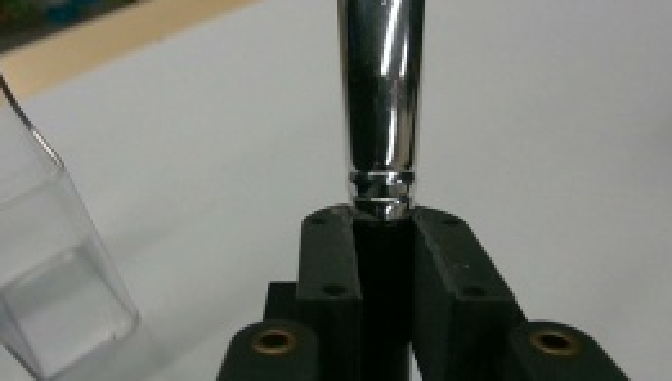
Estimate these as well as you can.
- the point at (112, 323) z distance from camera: 9 inches.
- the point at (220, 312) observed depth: 9 inches.
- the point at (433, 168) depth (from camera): 12 inches.
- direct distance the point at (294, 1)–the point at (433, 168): 8 inches.
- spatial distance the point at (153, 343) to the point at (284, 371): 7 inches.
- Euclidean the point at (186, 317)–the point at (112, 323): 1 inch.
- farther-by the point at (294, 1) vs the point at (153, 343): 8 inches.
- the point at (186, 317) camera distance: 9 inches.
